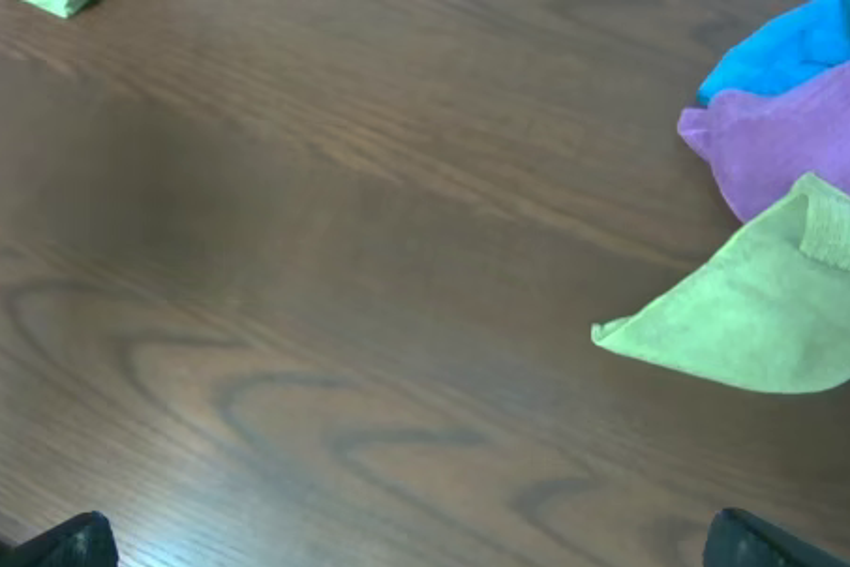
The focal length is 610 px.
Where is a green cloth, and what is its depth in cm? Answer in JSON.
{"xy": [839, 291], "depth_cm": 43.3}
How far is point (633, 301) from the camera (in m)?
0.475
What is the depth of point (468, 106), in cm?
54.9
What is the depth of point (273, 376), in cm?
46.7
